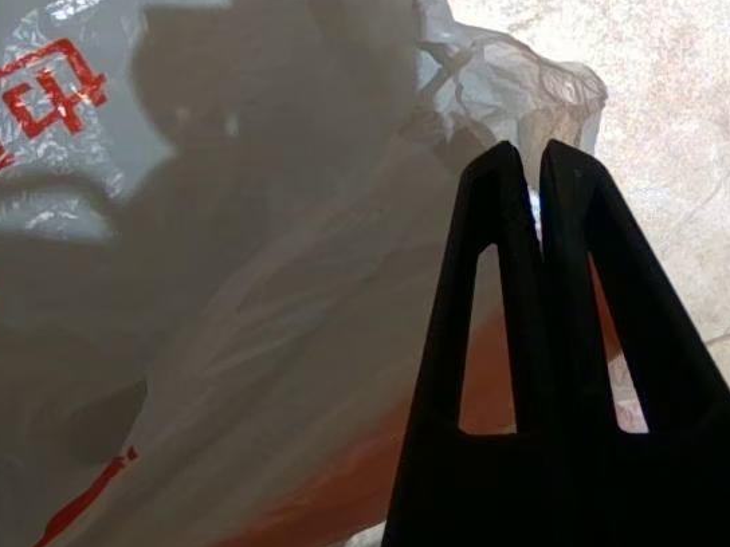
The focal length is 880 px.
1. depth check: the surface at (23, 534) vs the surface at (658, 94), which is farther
The surface at (658, 94)
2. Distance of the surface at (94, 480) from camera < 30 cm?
Yes
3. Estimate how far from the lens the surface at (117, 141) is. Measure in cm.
Approx. 21.0 cm
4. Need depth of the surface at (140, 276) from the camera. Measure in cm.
Approx. 20.9 cm
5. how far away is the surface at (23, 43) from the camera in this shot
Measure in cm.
Approx. 20.1 cm
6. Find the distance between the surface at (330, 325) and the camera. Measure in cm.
Approx. 18.5 cm
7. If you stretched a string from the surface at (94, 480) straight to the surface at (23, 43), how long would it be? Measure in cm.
Approx. 9.9 cm
